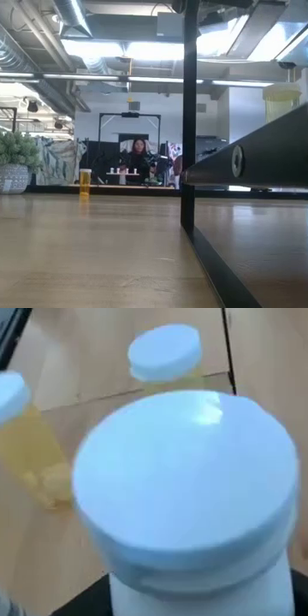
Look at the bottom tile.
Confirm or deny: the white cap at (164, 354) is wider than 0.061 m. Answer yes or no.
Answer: No
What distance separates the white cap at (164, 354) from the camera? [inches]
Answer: 5.2
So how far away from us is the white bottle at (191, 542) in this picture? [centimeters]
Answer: 5.5
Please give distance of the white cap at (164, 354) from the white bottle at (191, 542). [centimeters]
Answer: 9.6
